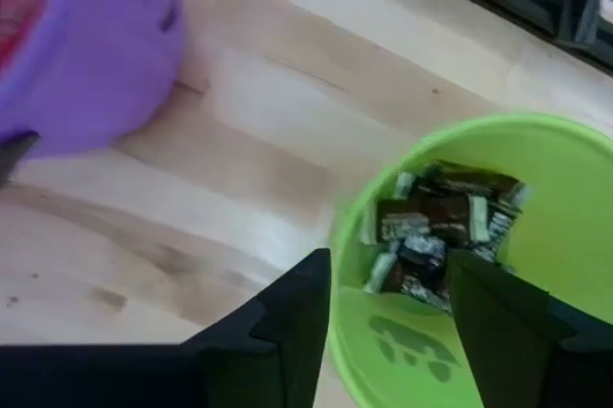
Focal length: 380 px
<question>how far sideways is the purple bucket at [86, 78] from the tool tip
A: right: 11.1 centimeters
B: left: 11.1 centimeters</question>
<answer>B</answer>
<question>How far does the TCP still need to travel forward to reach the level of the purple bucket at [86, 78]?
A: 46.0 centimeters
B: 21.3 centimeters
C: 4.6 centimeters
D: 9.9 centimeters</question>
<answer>C</answer>
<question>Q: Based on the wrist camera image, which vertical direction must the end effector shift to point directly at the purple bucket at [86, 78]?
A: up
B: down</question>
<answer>A</answer>
